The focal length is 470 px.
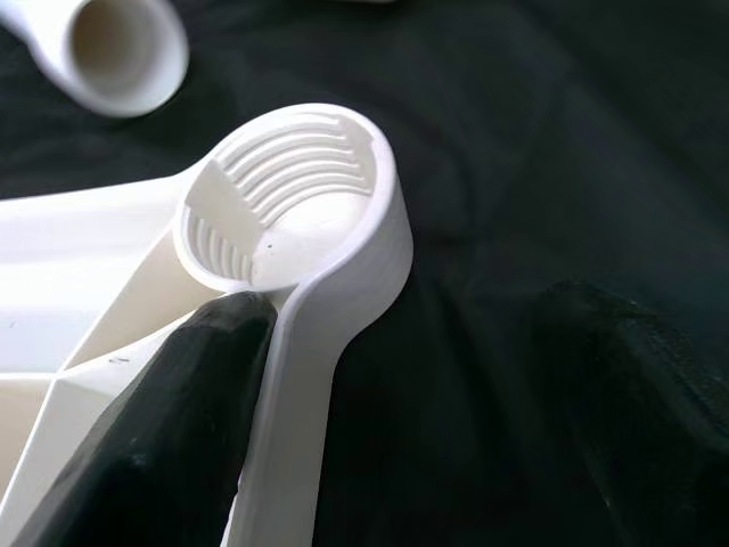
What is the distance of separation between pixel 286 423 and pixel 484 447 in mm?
46

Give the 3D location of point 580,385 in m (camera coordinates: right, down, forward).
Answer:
(0.037, 0.019, 0.080)

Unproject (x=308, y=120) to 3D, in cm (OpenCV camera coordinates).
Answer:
(-1.6, -4.2, 12.8)

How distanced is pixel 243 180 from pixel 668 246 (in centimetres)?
11.4

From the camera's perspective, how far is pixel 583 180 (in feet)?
0.431

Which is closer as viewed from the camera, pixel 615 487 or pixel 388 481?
pixel 615 487

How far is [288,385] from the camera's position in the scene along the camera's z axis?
9.0 cm

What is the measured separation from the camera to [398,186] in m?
0.113

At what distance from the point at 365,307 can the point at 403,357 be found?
0.060 feet

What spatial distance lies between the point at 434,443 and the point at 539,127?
0.333 feet

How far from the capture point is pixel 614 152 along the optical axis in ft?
0.437

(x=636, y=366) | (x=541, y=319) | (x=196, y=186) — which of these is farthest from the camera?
(x=196, y=186)

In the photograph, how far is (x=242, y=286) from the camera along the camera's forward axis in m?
0.112

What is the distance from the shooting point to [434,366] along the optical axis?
11.8cm

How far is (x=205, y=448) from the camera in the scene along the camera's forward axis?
0.209ft

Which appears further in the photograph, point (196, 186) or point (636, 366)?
point (196, 186)

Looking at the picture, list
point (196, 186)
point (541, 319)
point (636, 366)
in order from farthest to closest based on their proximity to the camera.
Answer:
point (196, 186) > point (541, 319) > point (636, 366)

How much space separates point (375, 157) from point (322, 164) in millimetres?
19

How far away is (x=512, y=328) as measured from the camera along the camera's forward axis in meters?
0.116

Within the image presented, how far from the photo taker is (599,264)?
0.388ft

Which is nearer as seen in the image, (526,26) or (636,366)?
(636,366)

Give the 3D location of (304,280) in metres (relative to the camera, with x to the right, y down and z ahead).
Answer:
(-0.013, 0.002, 0.097)

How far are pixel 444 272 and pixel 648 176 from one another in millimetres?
62
